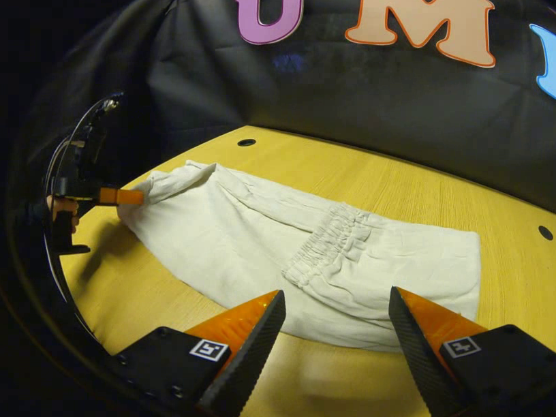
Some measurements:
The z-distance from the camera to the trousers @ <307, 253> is 0.249 meters.
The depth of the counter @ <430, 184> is 0.412 meters.
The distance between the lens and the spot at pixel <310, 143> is 0.621 meters.
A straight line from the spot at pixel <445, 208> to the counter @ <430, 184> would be 0.097 meters long.
